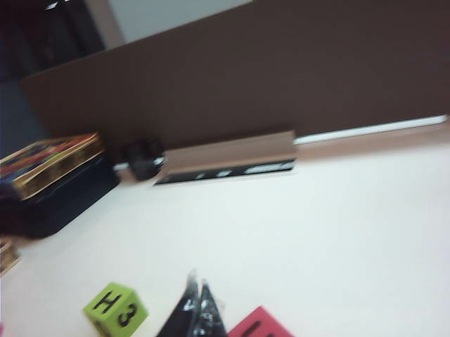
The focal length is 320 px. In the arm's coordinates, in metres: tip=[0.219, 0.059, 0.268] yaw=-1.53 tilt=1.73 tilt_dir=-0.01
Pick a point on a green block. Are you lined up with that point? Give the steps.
Green block: pixel (115, 309)
Going straight down, the gripper lands: below the image
Error right in the image ≈ -0.201 m
Error up in the image ≈ 0.230 m
Image right, in the arm's axes = (cos(yaw), sin(yaw)) = (cos(-1.53), sin(-1.53)) = (0.041, -0.999)
Image up, in the arm's axes = (-sin(yaw), cos(yaw)) = (0.999, 0.041)
Move = error right * image right + error up * image up = -0.201 * (0.041, -0.999) + 0.230 * (0.999, 0.041) = (0.222, 0.210) m
Target = tip + move = (0.219, 0.059) + (0.222, 0.210) = (0.441, 0.269) m
Length of the move = sqrt(0.222^2 + 0.210^2) = 0.306 m
Lined up (within 0.02 m)? 0.306 >= 0.02, so no
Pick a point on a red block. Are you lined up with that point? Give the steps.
Red block: pixel (261, 324)
Going straight down, the gripper lands: below the image
Error right in the image ≈ -0.018 m
Error up in the image ≈ 0.164 m
Image right, in the arm's axes = (cos(yaw), sin(yaw)) = (cos(-1.53), sin(-1.53)) = (0.041, -0.999)
Image up, in the arm's axes = (-sin(yaw), cos(yaw)) = (0.999, 0.041)
Move = error right * image right + error up * image up = -0.018 * (0.041, -0.999) + 0.164 * (0.999, 0.041) = (0.163, 0.025) m
Target = tip + move = (0.219, 0.059) + (0.163, 0.025) = (0.382, 0.084) m
Length of the move = sqrt(0.163^2 + 0.025^2) = 0.165 m
Lined up (within 0.02 m)? 0.165 >= 0.02, so no
